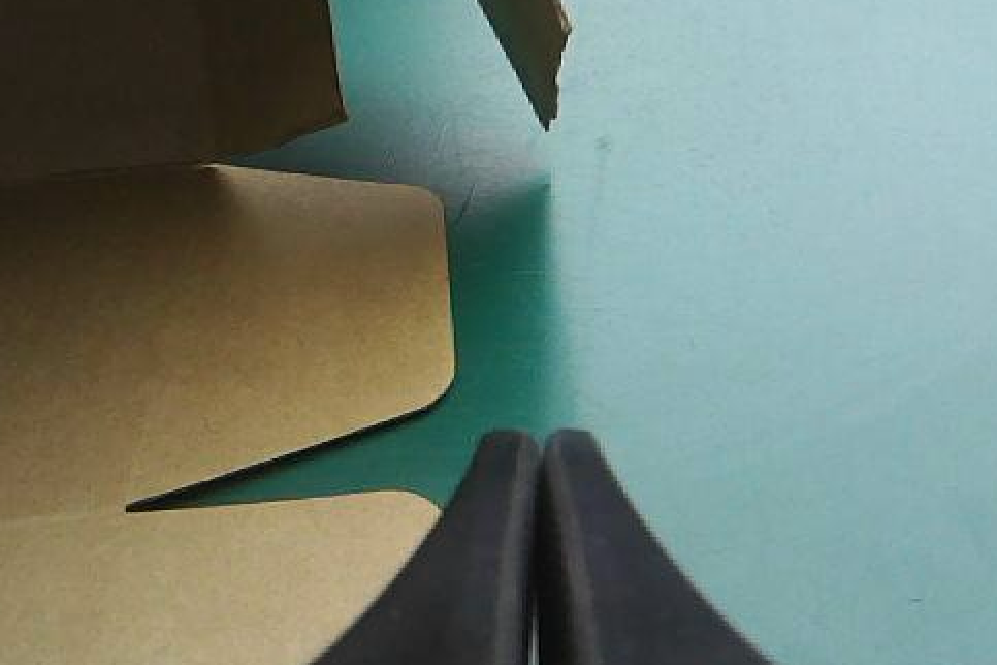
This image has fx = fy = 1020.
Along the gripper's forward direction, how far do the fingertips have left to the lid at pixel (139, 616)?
12.1 cm
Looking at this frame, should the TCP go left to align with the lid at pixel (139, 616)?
Yes
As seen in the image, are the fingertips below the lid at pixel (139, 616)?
No
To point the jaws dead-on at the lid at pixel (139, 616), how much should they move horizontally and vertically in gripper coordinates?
Left 10.7 cm; down 12.2 cm
